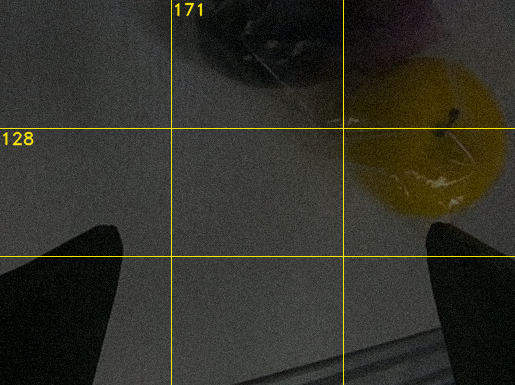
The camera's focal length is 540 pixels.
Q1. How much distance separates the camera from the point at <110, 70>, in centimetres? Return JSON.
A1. {"estimate_cm": 22.1}

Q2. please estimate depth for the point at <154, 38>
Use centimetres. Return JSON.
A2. {"estimate_cm": 22.5}

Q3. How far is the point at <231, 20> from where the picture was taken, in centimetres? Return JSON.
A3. {"estimate_cm": 20.6}

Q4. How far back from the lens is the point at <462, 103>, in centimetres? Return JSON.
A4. {"estimate_cm": 23.9}

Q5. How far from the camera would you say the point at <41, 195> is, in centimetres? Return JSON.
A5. {"estimate_cm": 22.7}

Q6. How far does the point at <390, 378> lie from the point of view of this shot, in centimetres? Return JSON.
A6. {"estimate_cm": 41.6}

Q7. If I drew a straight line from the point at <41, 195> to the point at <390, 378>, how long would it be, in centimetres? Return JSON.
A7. {"estimate_cm": 30.5}

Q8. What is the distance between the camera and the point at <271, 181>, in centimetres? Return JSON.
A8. {"estimate_cm": 28.6}

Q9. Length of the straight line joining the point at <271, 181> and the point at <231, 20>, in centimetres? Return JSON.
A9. {"estimate_cm": 10.1}

